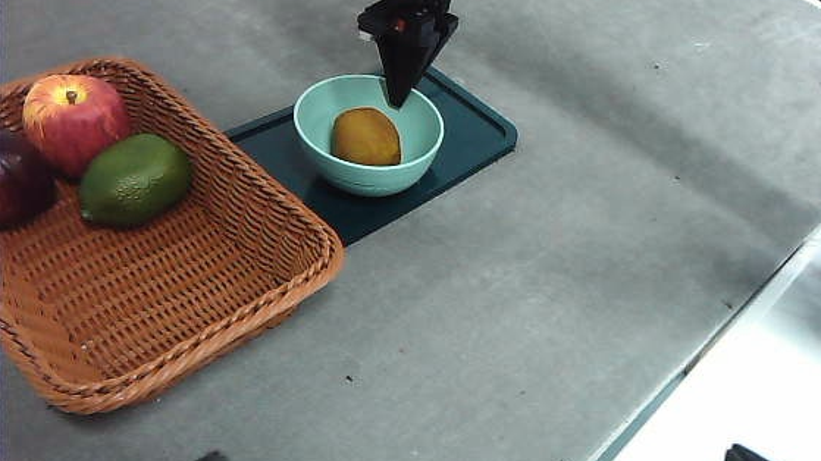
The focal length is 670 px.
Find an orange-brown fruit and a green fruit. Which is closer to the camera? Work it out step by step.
Orange-brown fruit: at (364, 137), depth: about 54.7 cm
Green fruit: at (134, 179), depth: about 46.5 cm
Depths: 46.5 < 54.7
Closer: green fruit
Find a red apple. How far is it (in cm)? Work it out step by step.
Position in the image: (72, 106)
Opposite edges: (36, 148), (111, 83)
Size in the image = sqrt((111 - 36)^2 + (148 - 83)^2) = 99 px
Physical size: about 6.9 cm
Depth = focal length * physical size / size in the image = 670 * 6.9 / 99 = 46.7 cm
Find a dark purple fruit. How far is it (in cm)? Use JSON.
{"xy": [18, 182], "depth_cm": 45.3}
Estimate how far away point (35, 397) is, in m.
0.412
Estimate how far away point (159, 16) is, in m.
0.692
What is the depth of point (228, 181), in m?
0.492
